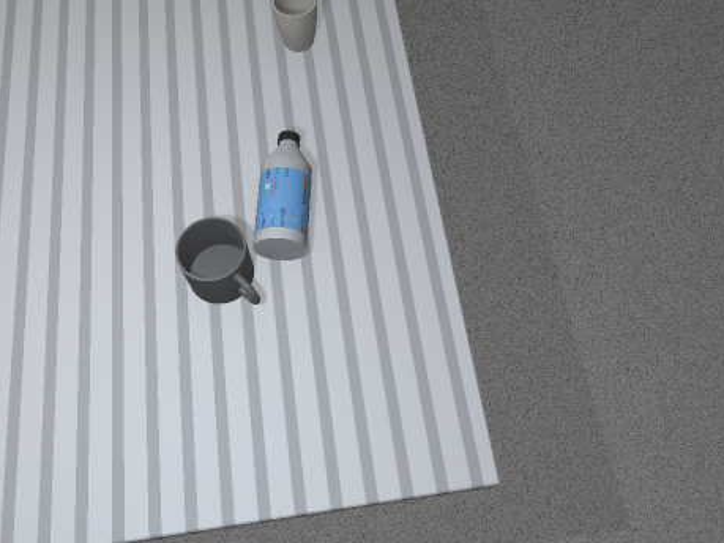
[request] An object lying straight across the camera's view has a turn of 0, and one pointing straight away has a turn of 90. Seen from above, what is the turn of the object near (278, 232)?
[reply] ~88°.
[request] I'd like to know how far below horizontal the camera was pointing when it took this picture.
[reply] ~67°.
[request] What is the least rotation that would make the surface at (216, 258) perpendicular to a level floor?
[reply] ~90°.
